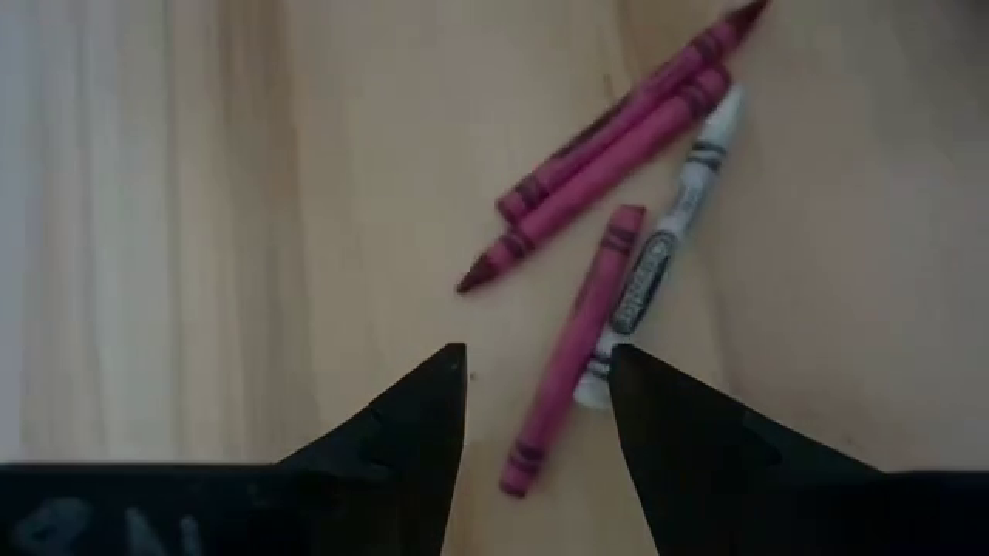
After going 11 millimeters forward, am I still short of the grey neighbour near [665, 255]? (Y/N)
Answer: Y
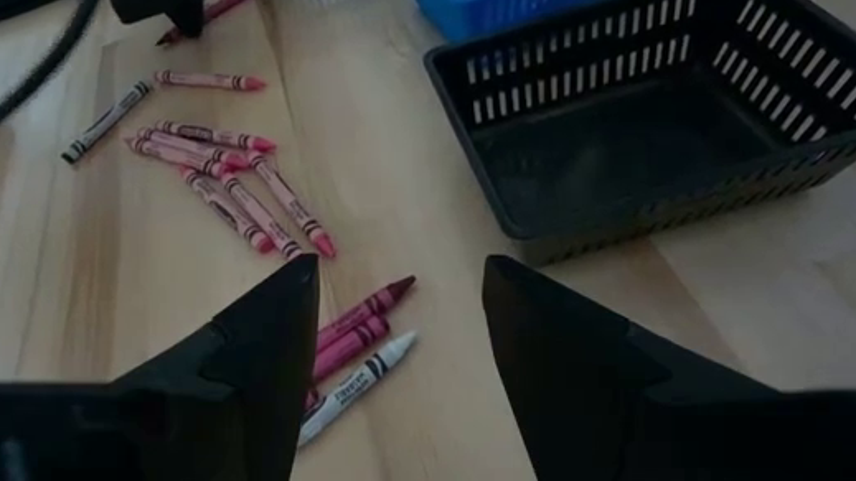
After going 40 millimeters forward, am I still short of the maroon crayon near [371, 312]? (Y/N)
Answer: Y
